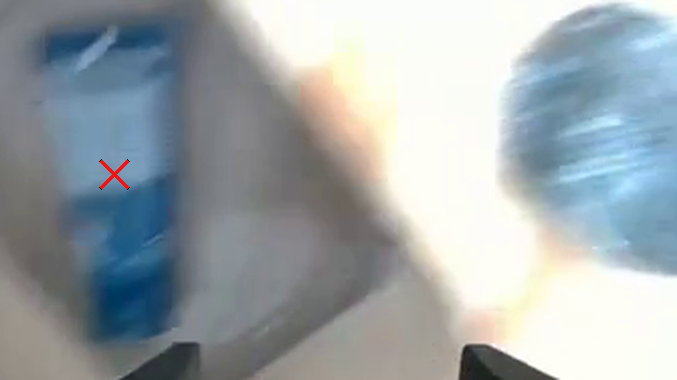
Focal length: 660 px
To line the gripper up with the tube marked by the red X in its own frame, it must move six millimetres up.
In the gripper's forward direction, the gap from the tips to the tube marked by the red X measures one hundred seventeen millimetres.
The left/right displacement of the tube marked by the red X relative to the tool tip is sixty-two millimetres left.
